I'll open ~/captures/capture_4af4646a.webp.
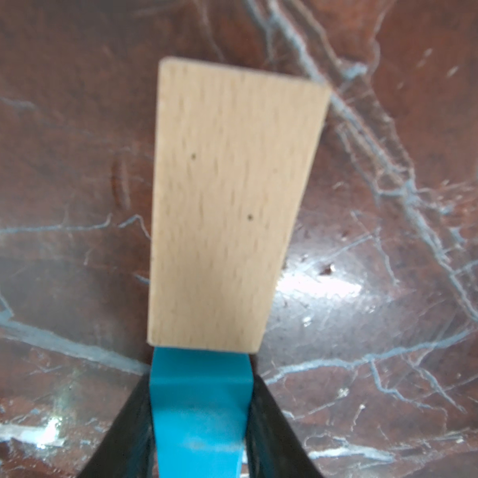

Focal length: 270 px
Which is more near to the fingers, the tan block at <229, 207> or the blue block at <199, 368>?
That's the blue block.
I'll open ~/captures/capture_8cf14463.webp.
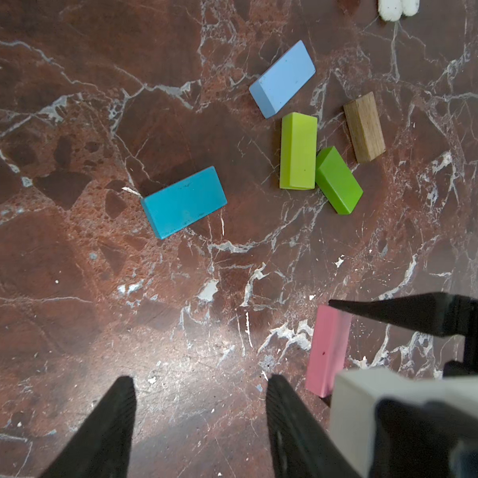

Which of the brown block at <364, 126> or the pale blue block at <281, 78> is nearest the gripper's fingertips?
I'd say the pale blue block.
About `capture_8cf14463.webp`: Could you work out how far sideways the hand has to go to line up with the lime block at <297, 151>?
Just about 3.4 inches right.
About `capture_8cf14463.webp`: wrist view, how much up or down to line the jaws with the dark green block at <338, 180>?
0.6 inches up in the tool frame.
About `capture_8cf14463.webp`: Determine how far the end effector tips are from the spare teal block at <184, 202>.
Around 5.0 inches, I'd say.
